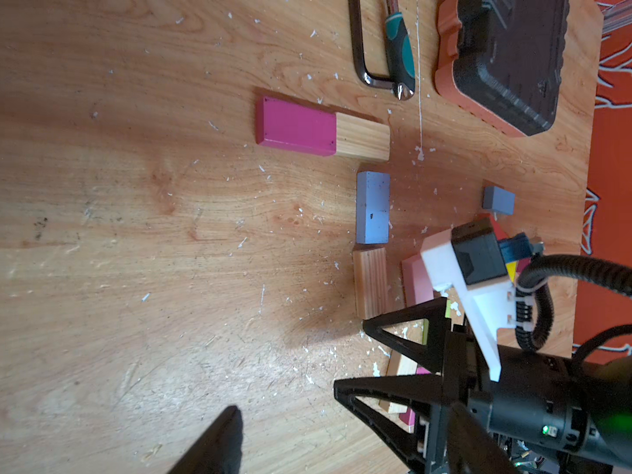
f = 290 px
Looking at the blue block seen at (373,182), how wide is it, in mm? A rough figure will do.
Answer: Approx. 31 millimetres
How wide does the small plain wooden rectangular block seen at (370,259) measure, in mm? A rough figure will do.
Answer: Approx. 32 millimetres
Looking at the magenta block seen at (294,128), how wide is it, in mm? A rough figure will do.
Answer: Approx. 31 millimetres
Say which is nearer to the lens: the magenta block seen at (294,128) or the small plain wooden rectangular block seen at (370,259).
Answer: The magenta block
